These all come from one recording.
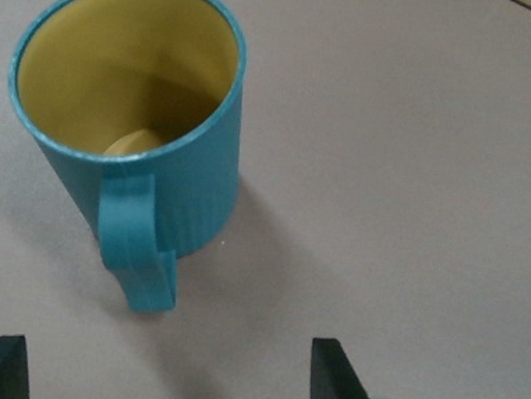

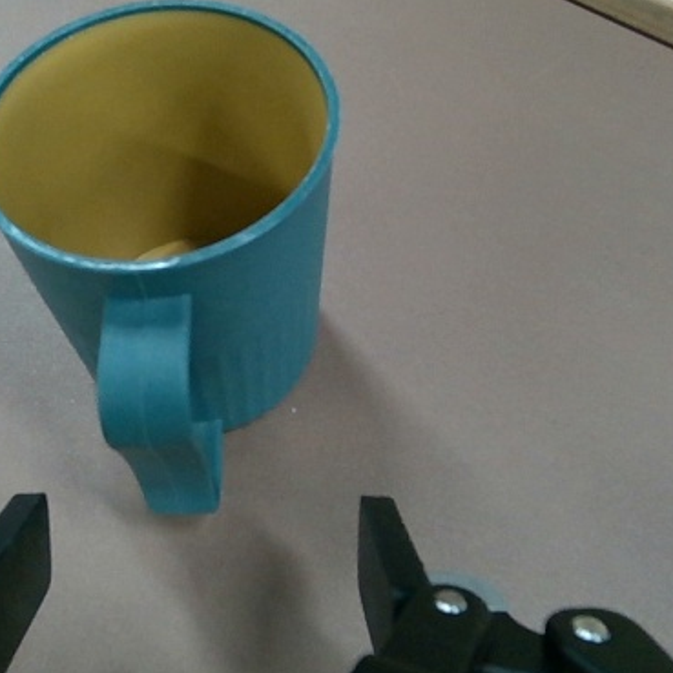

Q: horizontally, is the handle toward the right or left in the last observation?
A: left
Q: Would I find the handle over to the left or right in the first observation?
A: left
